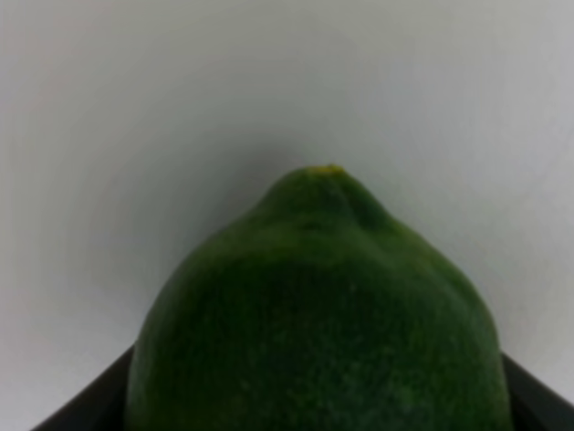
Question: Let me know the depth of the surface at 35,19. Tell me briefly.
Answer: 4.6 in, roughly.

Question: Let me know the depth of the surface at 294,337. Tell me briefly.
Answer: 2.7 in, roughly.

Question: Let me know the depth of the surface at 249,153. Tell me briefly.
Answer: 4.5 in, roughly.

Question: Let me know the depth of the surface at 65,199. Tell me briefly.
Answer: 4.9 in, roughly.

